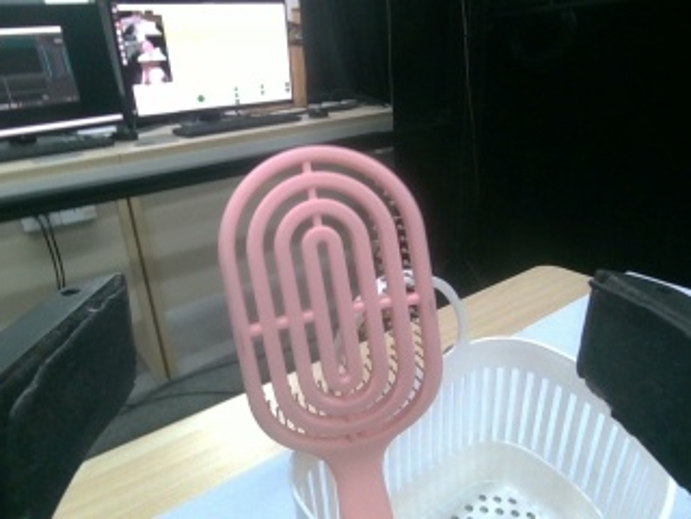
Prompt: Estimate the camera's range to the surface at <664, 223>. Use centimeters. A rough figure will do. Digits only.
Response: 106

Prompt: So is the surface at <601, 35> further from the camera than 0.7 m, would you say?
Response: yes

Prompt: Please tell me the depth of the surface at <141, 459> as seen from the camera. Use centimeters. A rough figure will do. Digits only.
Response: 35

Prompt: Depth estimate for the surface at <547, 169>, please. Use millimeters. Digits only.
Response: 1277

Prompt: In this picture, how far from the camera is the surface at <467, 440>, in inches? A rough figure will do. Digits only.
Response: 11

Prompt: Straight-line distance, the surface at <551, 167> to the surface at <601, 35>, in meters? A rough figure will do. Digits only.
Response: 0.32

